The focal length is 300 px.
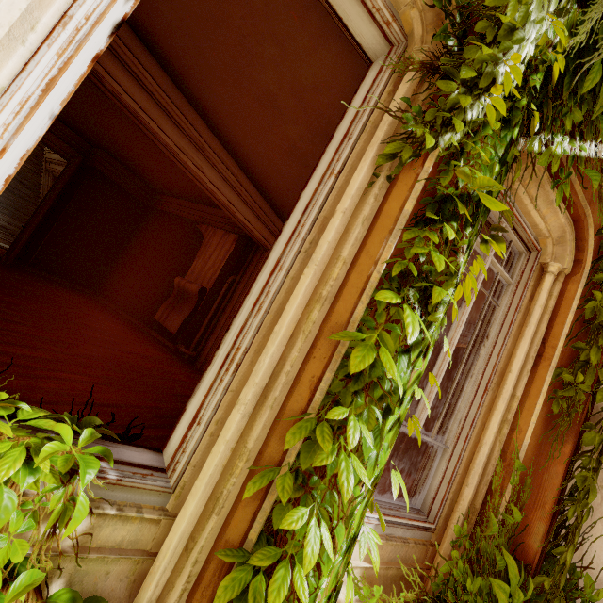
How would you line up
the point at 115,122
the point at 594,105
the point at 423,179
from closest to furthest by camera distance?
1. the point at 423,179
2. the point at 594,105
3. the point at 115,122

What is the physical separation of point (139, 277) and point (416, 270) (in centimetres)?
914

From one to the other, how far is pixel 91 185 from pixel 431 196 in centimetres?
998

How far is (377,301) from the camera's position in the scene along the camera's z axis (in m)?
1.42

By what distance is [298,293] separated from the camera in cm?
142

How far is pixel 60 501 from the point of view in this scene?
104 cm

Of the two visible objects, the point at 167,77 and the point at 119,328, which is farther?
the point at 119,328

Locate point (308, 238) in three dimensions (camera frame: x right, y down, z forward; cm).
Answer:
(4, -32, 154)

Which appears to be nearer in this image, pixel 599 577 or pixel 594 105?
pixel 594 105

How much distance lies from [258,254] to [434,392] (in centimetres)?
544

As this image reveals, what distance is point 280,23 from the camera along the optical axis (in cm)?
269

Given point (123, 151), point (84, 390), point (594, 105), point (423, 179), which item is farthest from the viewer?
point (123, 151)

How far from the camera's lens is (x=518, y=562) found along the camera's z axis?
2.40m

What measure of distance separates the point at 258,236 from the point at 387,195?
538 centimetres

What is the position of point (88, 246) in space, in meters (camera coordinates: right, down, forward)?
(-6.35, -1.64, 8.97)

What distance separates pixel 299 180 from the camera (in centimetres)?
502

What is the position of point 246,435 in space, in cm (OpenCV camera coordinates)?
(-25, 61, 137)

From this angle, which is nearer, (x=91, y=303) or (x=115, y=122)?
(x=115, y=122)

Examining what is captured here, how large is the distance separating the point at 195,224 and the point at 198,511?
8.45 meters

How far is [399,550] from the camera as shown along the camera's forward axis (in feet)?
7.34

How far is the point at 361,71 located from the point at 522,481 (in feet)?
12.8

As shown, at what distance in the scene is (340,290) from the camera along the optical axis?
4.77 ft

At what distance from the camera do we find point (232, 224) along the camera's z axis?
8.02m
